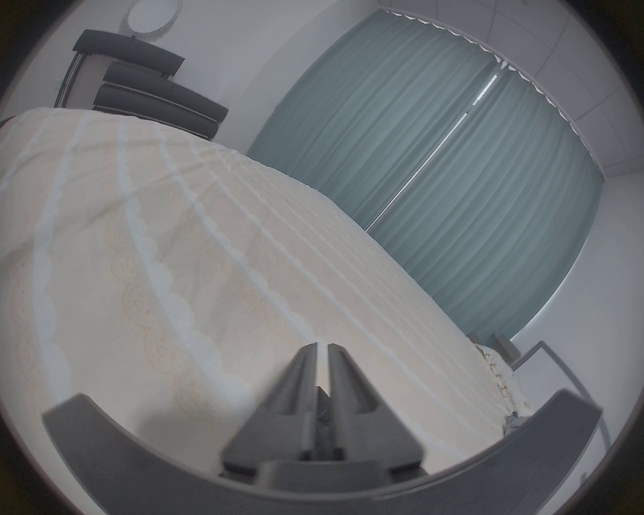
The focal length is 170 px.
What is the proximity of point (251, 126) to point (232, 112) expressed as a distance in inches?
11.10

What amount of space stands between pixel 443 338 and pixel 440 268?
968mm

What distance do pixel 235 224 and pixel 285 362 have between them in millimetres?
162

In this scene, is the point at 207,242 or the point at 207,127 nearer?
the point at 207,242

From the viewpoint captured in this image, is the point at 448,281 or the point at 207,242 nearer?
the point at 207,242

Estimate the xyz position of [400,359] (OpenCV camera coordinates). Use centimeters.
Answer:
(10.6, 13.8, 20.3)

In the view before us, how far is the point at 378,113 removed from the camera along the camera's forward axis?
3.963 feet

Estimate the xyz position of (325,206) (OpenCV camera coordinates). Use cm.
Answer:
(1.9, -23.7, 79.1)

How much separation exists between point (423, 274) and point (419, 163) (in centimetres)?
88.2

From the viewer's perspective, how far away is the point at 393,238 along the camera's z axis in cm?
133.3

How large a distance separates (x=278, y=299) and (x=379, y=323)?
0.548 feet

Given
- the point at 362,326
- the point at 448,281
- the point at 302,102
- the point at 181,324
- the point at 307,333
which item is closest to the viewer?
the point at 181,324

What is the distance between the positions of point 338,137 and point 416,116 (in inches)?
27.60

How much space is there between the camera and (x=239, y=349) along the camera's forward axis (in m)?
0.094

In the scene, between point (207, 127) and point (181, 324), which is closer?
point (181, 324)

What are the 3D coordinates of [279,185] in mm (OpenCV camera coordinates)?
(-127, -219, 503)

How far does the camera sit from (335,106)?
1330 millimetres

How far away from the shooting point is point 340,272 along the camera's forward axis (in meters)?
0.295

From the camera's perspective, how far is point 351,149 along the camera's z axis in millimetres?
1355

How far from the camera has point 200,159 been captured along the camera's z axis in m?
0.259

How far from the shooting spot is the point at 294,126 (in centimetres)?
151.7

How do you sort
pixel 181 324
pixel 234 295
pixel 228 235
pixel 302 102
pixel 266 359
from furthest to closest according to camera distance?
pixel 302 102 > pixel 228 235 > pixel 234 295 > pixel 266 359 > pixel 181 324

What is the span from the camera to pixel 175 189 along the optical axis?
0.157 m
